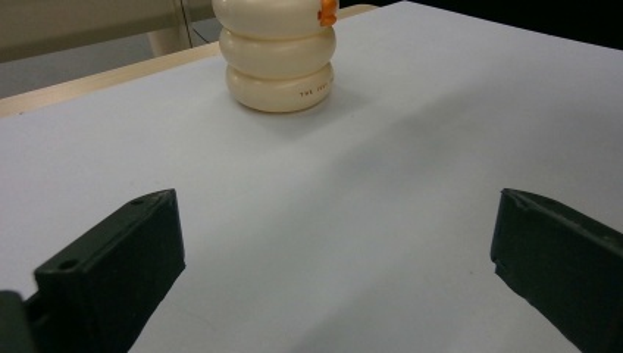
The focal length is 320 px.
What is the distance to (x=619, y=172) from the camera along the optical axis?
24.1 cm

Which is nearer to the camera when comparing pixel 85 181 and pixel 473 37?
pixel 85 181

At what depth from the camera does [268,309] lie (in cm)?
15.9

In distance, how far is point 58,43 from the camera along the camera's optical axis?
1.269m

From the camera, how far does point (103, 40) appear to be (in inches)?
53.43

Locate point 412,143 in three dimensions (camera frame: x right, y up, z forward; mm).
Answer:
(86, 27, 266)

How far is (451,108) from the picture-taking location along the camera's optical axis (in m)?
0.311

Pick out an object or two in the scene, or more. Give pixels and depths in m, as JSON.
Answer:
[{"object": "cup", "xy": [279, 66], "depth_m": 0.255}]

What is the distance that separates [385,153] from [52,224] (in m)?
0.233

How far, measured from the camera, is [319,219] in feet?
0.665

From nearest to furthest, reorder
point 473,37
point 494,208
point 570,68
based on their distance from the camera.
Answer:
point 494,208 → point 570,68 → point 473,37

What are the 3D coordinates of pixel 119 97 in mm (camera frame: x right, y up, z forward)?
(-187, 77, 311)

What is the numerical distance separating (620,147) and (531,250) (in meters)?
0.278

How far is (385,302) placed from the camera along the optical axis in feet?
0.535

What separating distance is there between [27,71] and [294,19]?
156.2 centimetres

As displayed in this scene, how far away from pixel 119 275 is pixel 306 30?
0.731 feet

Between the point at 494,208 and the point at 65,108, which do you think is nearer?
the point at 494,208

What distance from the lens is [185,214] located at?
0.667 ft
